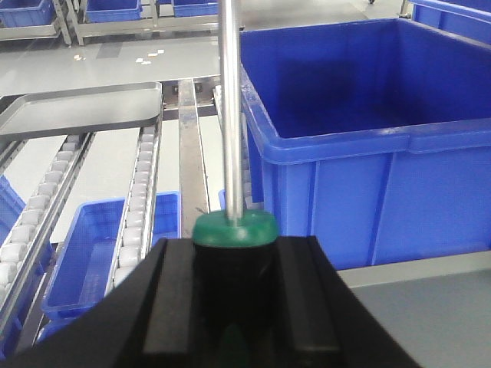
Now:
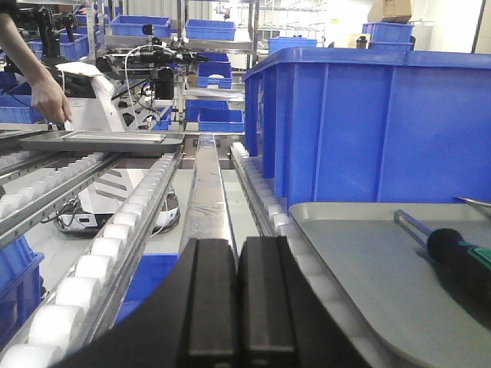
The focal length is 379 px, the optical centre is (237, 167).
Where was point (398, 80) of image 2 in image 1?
[398, 164]
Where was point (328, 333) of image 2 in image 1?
on the gripper
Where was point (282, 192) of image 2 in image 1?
hidden
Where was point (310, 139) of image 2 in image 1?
[302, 223]
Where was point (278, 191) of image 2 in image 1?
hidden
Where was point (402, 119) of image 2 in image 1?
[400, 195]
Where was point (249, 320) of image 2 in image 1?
on the gripper
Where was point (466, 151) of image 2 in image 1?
[465, 211]
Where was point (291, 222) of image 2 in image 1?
hidden
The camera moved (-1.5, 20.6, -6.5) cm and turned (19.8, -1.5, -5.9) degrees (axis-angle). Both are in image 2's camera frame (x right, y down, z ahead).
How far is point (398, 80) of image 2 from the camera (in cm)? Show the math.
Match in image 1: (398, 164)
Lens distortion: small
With the camera's turn undone = (398, 164) rotated by (-19.8, 1.5, 5.9) degrees = (414, 320)
Disparity in y = 320 - 80 = 240 px
Pixels from centre = 320 - 167 = 153 px
Depth = (focal length * move down - pixels from centre * move ahead) / disparity = (379 * 20.6 - 153 * (-6.5)) / 240 = (7807.4 - (-994.5)) / 240 = 8801.9 / 240 = 36.7 cm
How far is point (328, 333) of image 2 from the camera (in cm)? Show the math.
Match in image 1: it moves with the camera, so can't triangulate
Depth ≈ 7.3 cm
